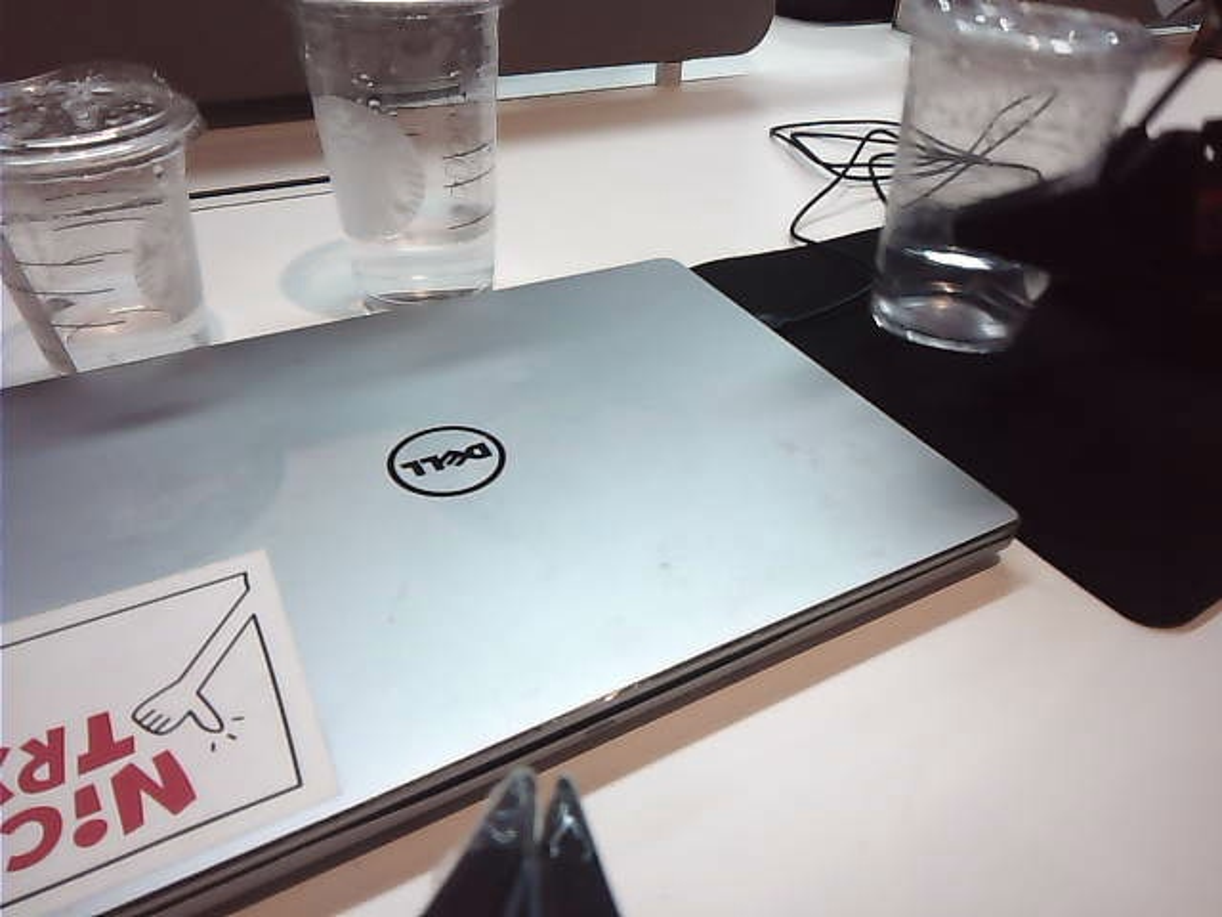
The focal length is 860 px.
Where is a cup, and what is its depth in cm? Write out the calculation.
Location: (401, 71)
Endpoints: (325, 152), (493, 152)
Span in the image = 493 - 325 = 168 px
True span ≈ 7.0 cm
Distance from the camera = focal length * true span / span in the image = 860 * 7.0 / 168 = 35.8 cm
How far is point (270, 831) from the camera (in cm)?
19.4
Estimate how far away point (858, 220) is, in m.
0.55
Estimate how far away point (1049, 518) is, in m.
0.32
